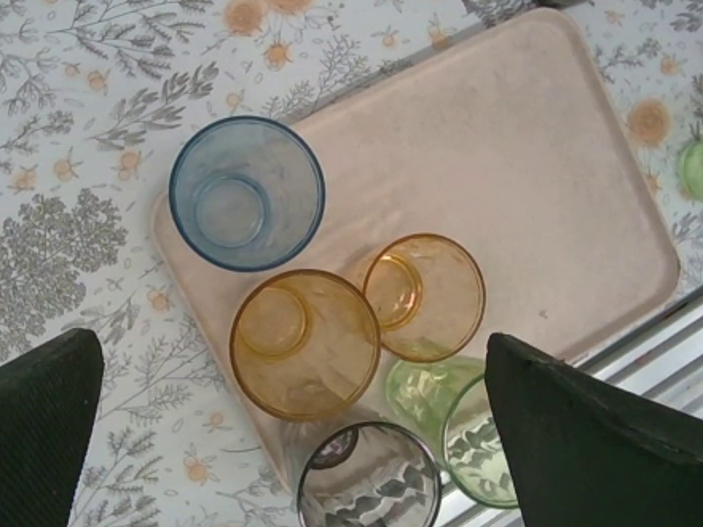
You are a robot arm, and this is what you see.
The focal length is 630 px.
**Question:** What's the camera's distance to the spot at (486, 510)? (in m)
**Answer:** Approximately 0.526 m.

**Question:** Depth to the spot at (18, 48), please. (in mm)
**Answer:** About 423 mm from the camera.

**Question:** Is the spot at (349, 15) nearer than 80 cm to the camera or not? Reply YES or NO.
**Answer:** YES

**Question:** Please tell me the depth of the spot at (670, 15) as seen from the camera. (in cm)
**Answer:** Estimated at 56.5 cm.

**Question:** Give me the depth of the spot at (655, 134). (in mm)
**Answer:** That's 562 mm.

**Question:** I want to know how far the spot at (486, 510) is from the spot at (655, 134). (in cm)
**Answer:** Roughly 35.0 cm in a straight line.

